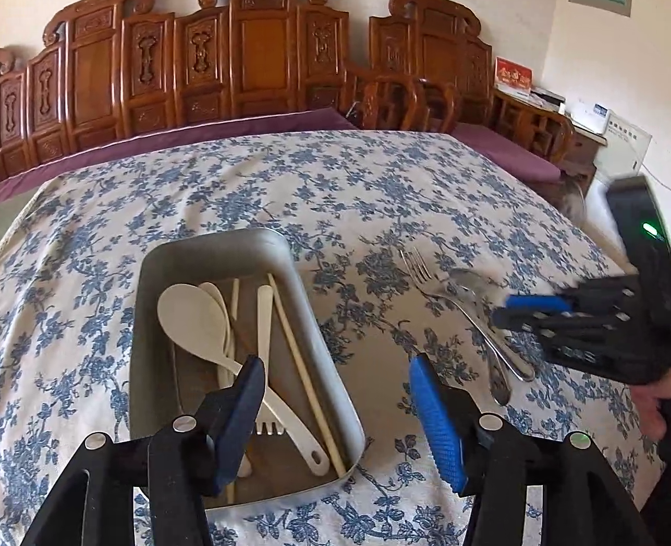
nearer of the point at (146, 479) and the point at (109, 78): the point at (146, 479)
which farther the point at (352, 223) vs the point at (449, 515): the point at (352, 223)
the point at (311, 321) depth: 0.205 metres
the point at (491, 60) z-depth: 1.275 metres
distance camera to the point at (315, 371): 0.221 metres
